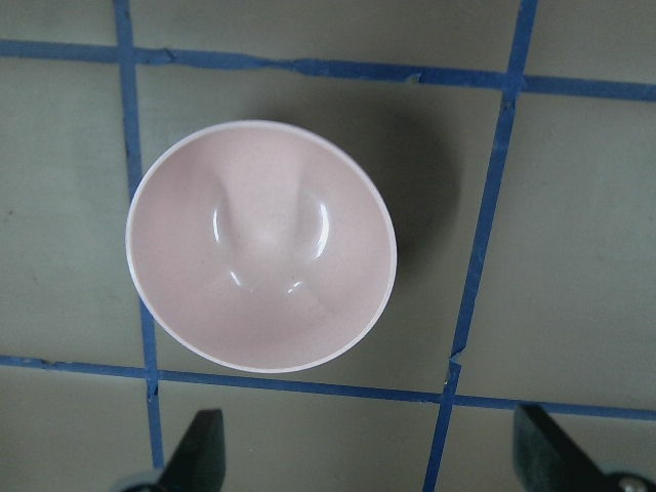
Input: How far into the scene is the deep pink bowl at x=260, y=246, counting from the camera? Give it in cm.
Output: 33.3 centimetres
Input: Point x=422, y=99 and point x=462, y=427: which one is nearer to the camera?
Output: Point x=422, y=99
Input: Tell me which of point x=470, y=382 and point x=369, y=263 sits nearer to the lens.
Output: Point x=369, y=263
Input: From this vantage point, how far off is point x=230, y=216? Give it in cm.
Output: 32.7 centimetres
